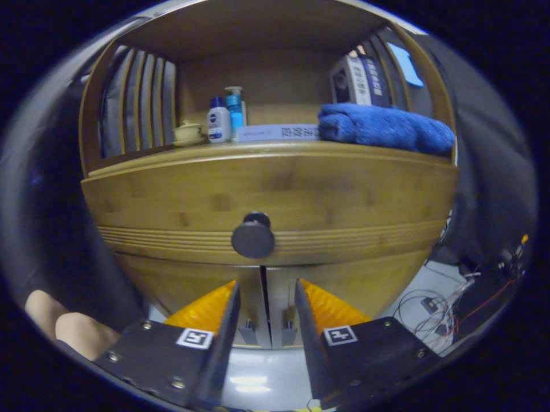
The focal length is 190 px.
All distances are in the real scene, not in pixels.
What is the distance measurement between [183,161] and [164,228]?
98mm

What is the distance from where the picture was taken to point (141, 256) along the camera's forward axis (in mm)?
221

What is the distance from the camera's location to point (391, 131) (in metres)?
0.155

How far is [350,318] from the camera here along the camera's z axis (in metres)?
0.081

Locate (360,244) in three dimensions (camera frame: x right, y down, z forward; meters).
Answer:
(0.104, 0.052, 0.206)

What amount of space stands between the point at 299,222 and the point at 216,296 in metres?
0.115

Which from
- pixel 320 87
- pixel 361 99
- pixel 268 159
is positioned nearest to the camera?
pixel 268 159

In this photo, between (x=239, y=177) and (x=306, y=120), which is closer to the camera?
(x=239, y=177)

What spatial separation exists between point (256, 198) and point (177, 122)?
47.6 centimetres

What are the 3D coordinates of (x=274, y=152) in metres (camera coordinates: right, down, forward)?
(-0.001, -0.056, 0.164)

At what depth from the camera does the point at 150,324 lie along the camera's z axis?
2.27 inches

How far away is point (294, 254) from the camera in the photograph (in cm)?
21.0

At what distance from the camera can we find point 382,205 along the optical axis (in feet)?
0.600

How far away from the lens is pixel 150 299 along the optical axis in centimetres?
28.0

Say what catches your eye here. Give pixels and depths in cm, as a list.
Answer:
- small cream lidded cup [188, 133]: 39.0 cm
- folded blue towel [384, 129]: 15.6 cm
- bamboo countertop [270, 150]: 16.5 cm
- light bamboo drawer [344, 200]: 18.0 cm
- blue pump bottle [235, 109]: 38.9 cm

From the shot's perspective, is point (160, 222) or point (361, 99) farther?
point (361, 99)

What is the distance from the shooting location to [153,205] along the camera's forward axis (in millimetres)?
183

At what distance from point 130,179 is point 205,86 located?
45.0 centimetres
